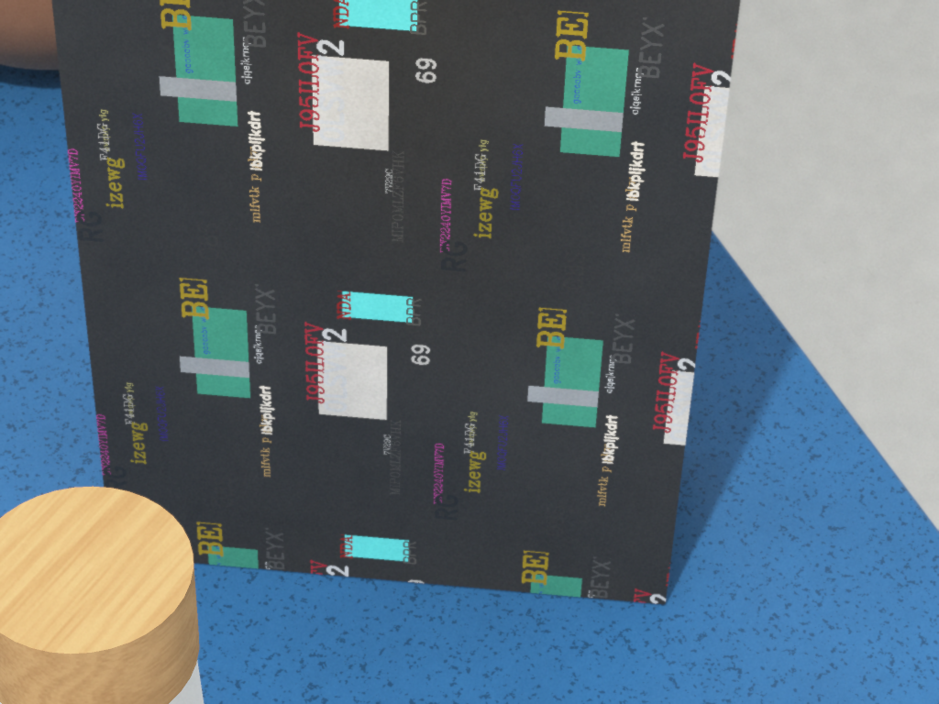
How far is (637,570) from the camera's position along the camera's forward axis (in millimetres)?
630

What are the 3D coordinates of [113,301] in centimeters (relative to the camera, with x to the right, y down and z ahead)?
(-8.3, -1.2, 58.3)

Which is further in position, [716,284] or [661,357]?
[716,284]

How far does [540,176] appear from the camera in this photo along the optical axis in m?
0.55

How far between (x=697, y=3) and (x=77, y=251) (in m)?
0.28

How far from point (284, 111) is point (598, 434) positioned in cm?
11.6

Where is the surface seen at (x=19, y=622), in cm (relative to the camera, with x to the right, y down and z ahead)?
(-5.9, 3.6, 33.0)

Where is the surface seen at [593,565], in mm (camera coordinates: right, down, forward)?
(31, 54, 631)

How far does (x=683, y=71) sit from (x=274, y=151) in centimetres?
9.2

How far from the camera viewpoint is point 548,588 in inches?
25.12

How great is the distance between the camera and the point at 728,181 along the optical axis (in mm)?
2108

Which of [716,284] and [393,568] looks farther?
[716,284]

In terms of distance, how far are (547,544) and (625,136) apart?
0.13 m

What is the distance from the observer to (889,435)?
1895 mm

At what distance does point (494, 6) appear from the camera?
20.30 inches

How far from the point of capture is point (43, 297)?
0.72 m

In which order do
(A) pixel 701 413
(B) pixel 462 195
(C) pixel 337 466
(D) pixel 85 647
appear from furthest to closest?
(A) pixel 701 413 → (C) pixel 337 466 → (B) pixel 462 195 → (D) pixel 85 647

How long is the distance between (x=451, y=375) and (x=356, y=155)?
6.8 centimetres

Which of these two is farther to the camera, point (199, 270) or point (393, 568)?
point (393, 568)

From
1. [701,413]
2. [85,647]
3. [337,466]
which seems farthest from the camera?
[701,413]

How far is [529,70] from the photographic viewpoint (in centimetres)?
52.6

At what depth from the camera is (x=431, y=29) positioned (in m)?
0.52

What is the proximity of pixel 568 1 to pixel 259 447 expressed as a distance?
15.5 cm
